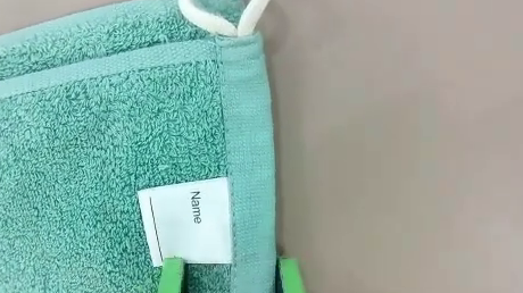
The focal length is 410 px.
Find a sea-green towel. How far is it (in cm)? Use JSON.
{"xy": [8, 151], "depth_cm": 14.4}
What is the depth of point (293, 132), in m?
0.147
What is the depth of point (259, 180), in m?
0.142
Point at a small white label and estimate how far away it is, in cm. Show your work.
Location: (185, 216)
Opposite edges: (145, 226), (230, 220)
Size in the image = √((230 − 145)² + (226 − 220)²) = 85 px
Actual size ≈ 3.1 cm
Depth = focal length × actual size ÷ size in the image = 410 × 3.1 ÷ 85 = 15.0 cm
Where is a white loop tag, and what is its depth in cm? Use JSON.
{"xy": [215, 24], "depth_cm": 13.1}
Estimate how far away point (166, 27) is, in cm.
14.0
